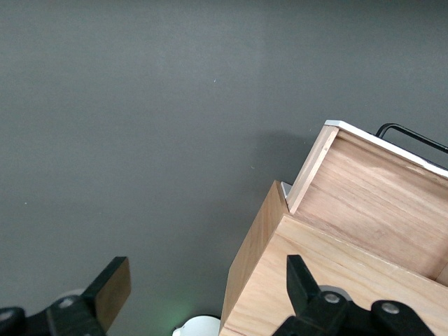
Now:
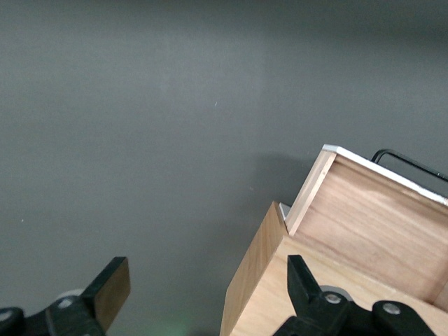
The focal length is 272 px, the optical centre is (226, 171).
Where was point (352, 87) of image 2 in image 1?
[357, 59]
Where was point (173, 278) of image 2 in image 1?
[177, 257]
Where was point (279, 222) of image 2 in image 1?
[280, 200]
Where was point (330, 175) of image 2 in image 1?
[332, 151]
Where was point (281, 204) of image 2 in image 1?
[282, 182]
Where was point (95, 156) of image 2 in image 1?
[94, 137]
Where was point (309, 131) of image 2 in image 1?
[311, 107]
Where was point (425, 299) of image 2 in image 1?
[427, 275]
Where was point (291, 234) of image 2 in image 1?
[292, 212]
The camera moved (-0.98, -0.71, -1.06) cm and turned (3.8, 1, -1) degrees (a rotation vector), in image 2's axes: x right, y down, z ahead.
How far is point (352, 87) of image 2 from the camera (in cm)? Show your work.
In image 1: (357, 59)
Lens distortion: small
Corrected for the turn = (357, 59) rotated by (-3.8, -1, 1) degrees = (350, 83)
Shift in y = 83 − 87 = -4 px, too small to triangulate
Depth by eye ≈ 56.9 cm
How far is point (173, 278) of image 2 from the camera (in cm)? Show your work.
In image 1: (177, 257)
Lens distortion: small
Corrected for the turn = (177, 257) rotated by (-3.8, -1, 1) degrees = (169, 277)
Shift in x = 169 − 173 = -4 px, too small to triangulate
Depth by eye ≈ 68.3 cm
